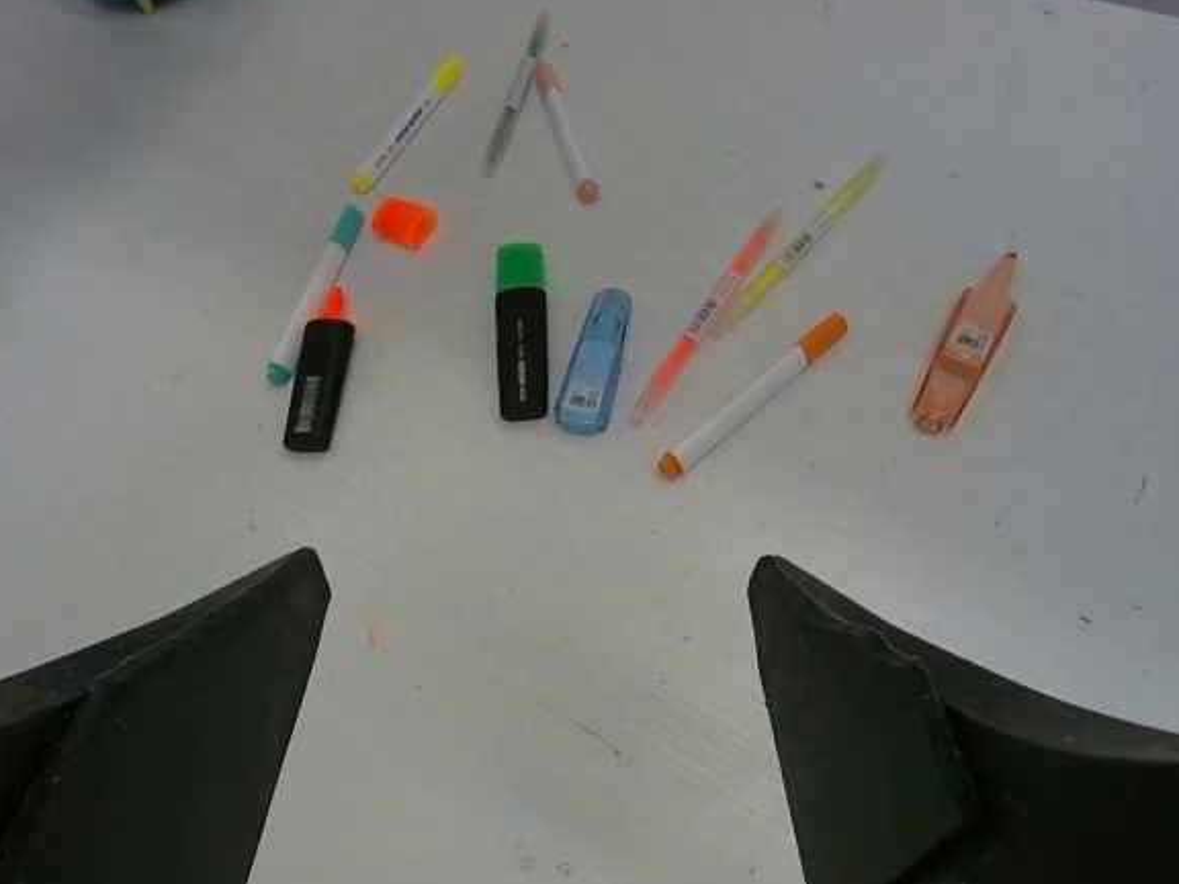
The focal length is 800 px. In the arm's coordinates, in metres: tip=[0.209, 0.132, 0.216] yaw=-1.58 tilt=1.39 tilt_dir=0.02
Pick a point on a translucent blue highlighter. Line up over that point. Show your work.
Translucent blue highlighter: at (598, 361)
Going straight down, the gripper lands at: (616, 765)
Error right in the picture: about -0.005 m
Error up in the picture: about 0.190 m
Picture right, in the arm's axes = (cos(yaw), sin(yaw)) = (cos(-1.58), sin(-1.58)) = (-0.009, -1.000)
Picture up, in the arm's axes = (-sin(yaw), cos(yaw)) = (1.000, -0.009)
Move = error right * picture right + error up * picture up = -0.005 * (-0.009, -1.000) + 0.190 * (1.000, -0.009) = (0.190, 0.003) m
Target = tip + move = (0.209, 0.132) + (0.190, 0.003) = (0.399, 0.135) m
Distance to move = sqrt(0.190^2 + 0.003^2) = 0.190 m
Lined up to begin with (within 0.02 m)? 0.190 >= 0.02, so no
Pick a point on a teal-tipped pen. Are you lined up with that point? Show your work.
Teal-tipped pen: at (316, 293)
Going straight down, the gripper lands at: (616, 765)
Error right in the picture: about -0.165 m
Error up in the picture: about 0.255 m
Picture right, in the arm's axes = (cos(yaw), sin(yaw)) = (cos(-1.58), sin(-1.58)) = (-0.009, -1.000)
Picture up, in the arm's axes = (-sin(yaw), cos(yaw)) = (1.000, -0.009)
Move = error right * picture right + error up * picture up = -0.165 * (-0.009, -1.000) + 0.255 * (1.000, -0.009) = (0.256, 0.163) m
Target = tip + move = (0.209, 0.132) + (0.256, 0.163) = (0.465, 0.295) m
Distance to move = sqrt(0.256^2 + 0.163^2) = 0.303 m
Lined up (within 0.02 m)? 0.303 >= 0.02, so no
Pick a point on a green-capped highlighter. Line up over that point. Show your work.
Green-capped highlighter: at (518, 330)
Going straight down, the gripper lands at: (616, 765)
Error right in the picture: about -0.045 m
Error up in the picture: about 0.212 m
Picture right, in the arm's axes = (cos(yaw), sin(yaw)) = (cos(-1.58), sin(-1.58)) = (-0.009, -1.000)
Picture up, in the arm's axes = (-sin(yaw), cos(yaw)) = (1.000, -0.009)
Move = error right * picture right + error up * picture up = -0.045 * (-0.009, -1.000) + 0.212 * (1.000, -0.009) = (0.212, 0.043) m
Target = tip + move = (0.209, 0.132) + (0.212, 0.043) = (0.421, 0.175) m
Distance to move = sqrt(0.212^2 + 0.043^2) = 0.216 m
Lined up to begin with (within 0.02 m)? 0.216 >= 0.02, so no
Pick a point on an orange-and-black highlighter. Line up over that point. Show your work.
Orange-and-black highlighter: at (320, 375)
Going straight down, the gripper lands at: (616, 765)
Error right in the picture: about -0.150 m
Error up in the picture: about 0.193 m
Picture right, in the arm's axes = (cos(yaw), sin(yaw)) = (cos(-1.58), sin(-1.58)) = (-0.009, -1.000)
Picture up, in the arm's axes = (-sin(yaw), cos(yaw)) = (1.000, -0.009)
Move = error right * picture right + error up * picture up = -0.150 * (-0.009, -1.000) + 0.193 * (1.000, -0.009) = (0.194, 0.148) m
Target = tip + move = (0.209, 0.132) + (0.194, 0.148) = (0.403, 0.280) m
Distance to move = sqrt(0.194^2 + 0.148^2) = 0.244 m
Lined up to begin with (within 0.02 m)? 0.244 >= 0.02, so no
